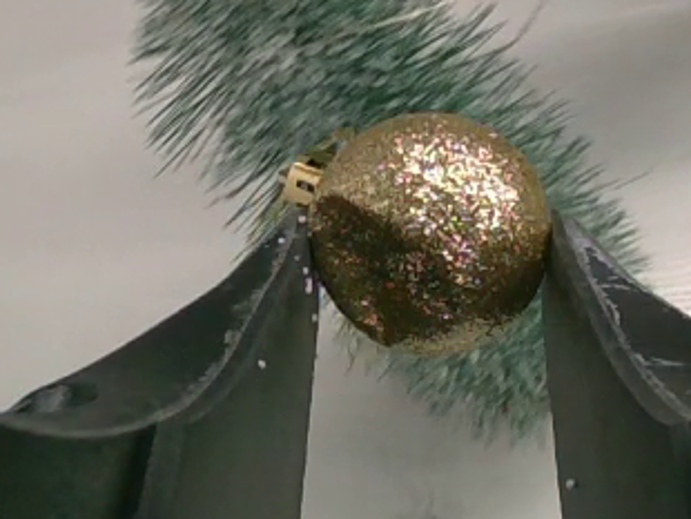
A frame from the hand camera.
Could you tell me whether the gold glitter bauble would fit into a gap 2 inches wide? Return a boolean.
True

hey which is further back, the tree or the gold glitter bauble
The tree.

